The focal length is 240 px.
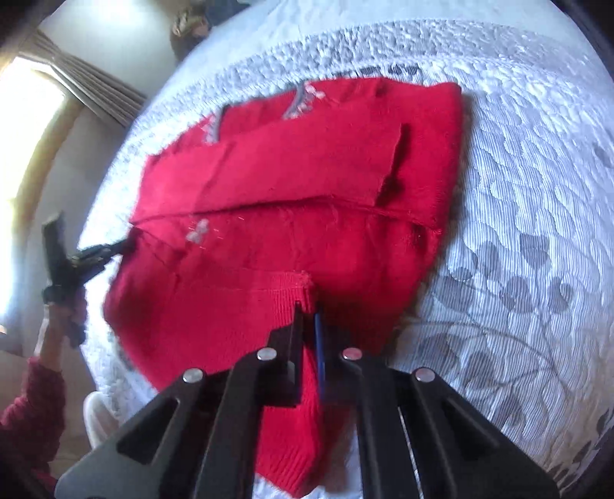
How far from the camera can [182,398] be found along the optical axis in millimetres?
54

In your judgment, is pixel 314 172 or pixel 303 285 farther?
pixel 314 172

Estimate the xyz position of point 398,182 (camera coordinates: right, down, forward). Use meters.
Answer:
(0.064, -0.049, 0.151)

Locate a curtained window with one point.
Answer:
(57, 100)

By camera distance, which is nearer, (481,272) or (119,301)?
(481,272)

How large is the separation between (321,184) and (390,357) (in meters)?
0.136

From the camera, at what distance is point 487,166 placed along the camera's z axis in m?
0.125

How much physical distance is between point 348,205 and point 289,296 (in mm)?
77

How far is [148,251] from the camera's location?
273 mm

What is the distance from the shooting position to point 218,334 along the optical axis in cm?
17.6

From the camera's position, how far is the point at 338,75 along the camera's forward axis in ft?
0.770

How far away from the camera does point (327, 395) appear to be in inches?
2.77

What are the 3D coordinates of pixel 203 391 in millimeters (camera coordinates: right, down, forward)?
(-33, 44, 60)

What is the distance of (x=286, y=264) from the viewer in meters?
0.175

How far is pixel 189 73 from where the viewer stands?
524mm

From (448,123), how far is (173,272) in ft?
0.983

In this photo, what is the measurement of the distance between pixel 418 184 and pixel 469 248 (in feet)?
0.182

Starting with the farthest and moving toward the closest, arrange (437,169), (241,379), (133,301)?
(133,301)
(437,169)
(241,379)

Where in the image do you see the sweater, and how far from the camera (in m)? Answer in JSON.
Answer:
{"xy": [307, 184], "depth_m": 0.188}
